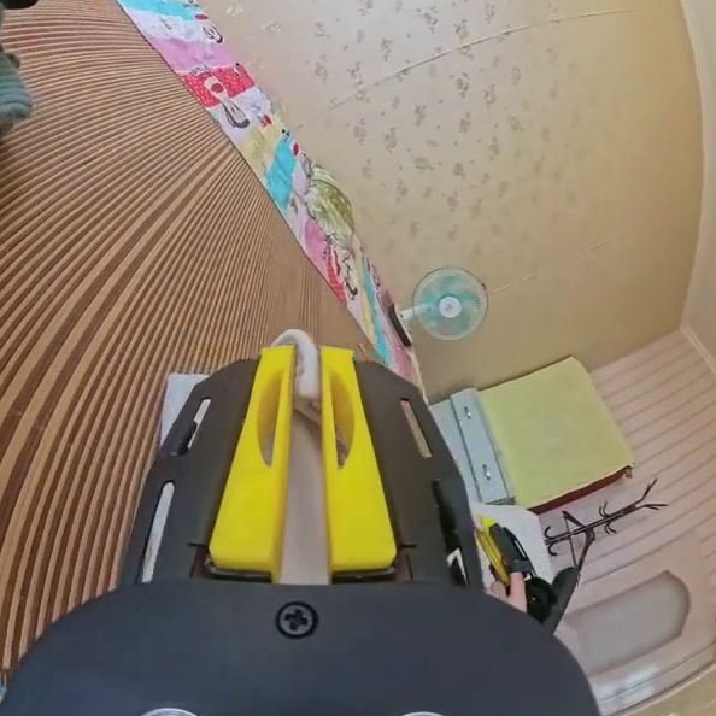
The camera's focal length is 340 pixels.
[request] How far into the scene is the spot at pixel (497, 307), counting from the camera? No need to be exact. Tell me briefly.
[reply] The camera is 2.1 m from the spot at pixel (497, 307).
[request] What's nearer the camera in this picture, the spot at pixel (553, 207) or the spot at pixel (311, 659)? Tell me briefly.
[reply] The spot at pixel (311, 659), it seems.
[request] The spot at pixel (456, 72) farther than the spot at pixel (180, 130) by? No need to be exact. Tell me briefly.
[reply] Depth difference is 0.7 m.
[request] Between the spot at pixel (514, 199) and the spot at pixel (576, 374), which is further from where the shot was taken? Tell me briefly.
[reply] I'd go with the spot at pixel (576, 374).
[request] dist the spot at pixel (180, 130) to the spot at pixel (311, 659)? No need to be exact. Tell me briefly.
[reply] Close to 0.6 m.
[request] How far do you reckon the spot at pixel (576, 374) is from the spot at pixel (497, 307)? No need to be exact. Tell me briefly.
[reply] About 1.0 m, straight-line.
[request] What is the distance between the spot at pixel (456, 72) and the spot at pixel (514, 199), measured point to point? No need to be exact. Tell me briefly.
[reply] 0.7 m
